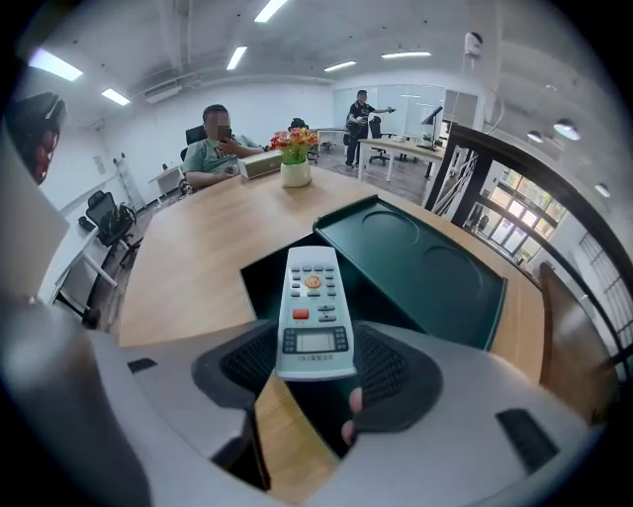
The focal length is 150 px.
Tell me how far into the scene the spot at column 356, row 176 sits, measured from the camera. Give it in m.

2.694 metres, roughly.

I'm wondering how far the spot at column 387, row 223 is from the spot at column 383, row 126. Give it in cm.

Straight line: 575.5 centimetres.

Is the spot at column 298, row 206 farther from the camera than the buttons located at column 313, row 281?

yes

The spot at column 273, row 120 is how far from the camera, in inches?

The spot at column 273, row 120 sits about 160.3 inches away.

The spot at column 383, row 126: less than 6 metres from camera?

yes

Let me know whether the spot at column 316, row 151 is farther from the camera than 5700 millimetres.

no

